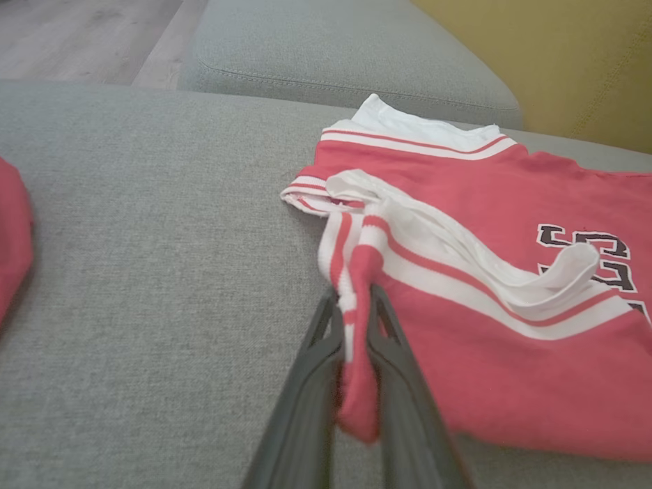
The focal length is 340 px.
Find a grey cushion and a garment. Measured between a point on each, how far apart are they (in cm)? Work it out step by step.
Grey cushion: pixel (311, 51), depth ≈ 48.1 cm
Garment: pixel (562, 277), depth ≈ 15.3 cm
Offset across the image ≈ 34.9 cm
Depth offset = 48.1 - 15.3 = 32.8 cm
Straight-line distance = √(offset across the image² + depth offset²) = √(34.9² + 32.8²) = 47.9 cm
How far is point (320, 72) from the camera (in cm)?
46.7
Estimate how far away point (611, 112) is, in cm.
52.7
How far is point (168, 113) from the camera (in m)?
0.258
